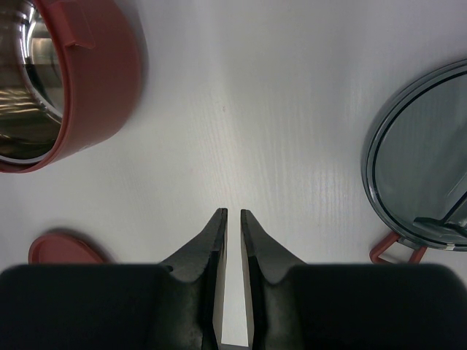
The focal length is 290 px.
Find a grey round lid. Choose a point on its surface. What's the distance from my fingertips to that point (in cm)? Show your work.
Where the fingertips would meet: pixel (233, 215), depth: about 14.9 cm
Grey round lid: pixel (414, 169), depth: about 21.1 cm
Ahead = object depth - fingertip depth = 21.1 - 14.9 = 6.2 cm
Right of the fingertips: about 13.4 cm
Down from the fingertips: about -2.6 cm
Straight-line distance = sqrt(ahead^2 + right^2 + down^2) = sqrt(6.2^2 + 13.4^2 + (-2.6)^2) = 15.0 cm
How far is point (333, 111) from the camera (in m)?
0.22
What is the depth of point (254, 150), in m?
0.25
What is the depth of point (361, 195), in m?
0.24
